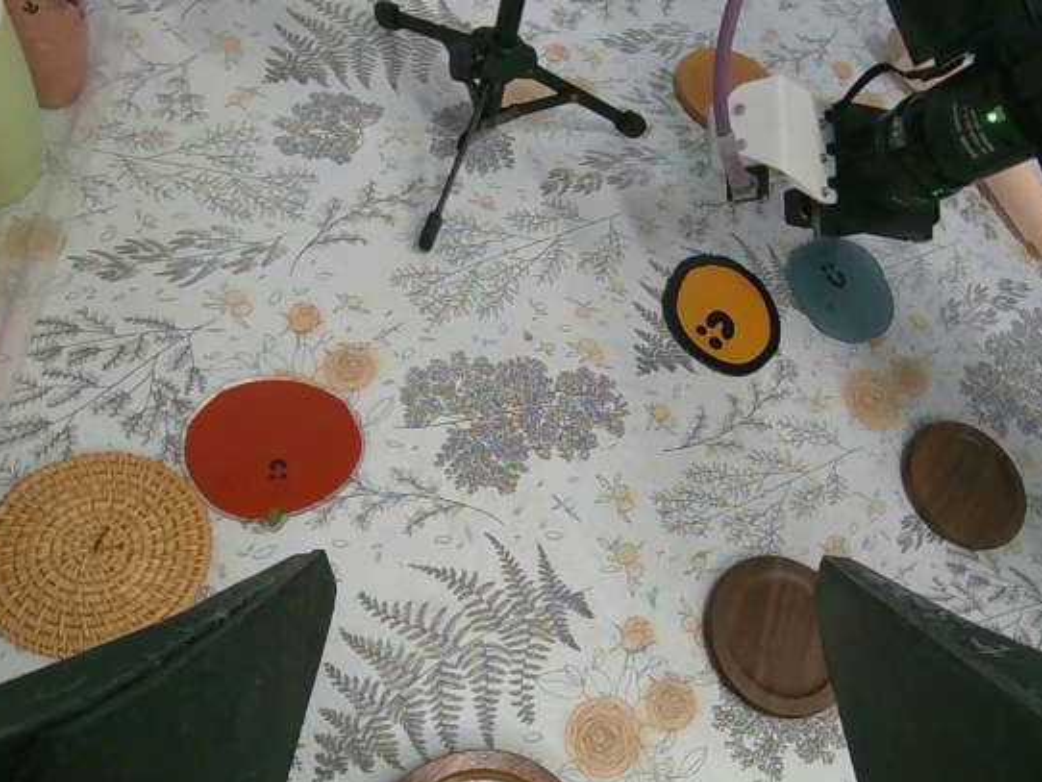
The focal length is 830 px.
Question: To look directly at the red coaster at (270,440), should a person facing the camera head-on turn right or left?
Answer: right

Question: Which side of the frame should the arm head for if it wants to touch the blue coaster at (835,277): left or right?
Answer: right

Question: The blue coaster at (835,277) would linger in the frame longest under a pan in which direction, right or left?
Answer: right

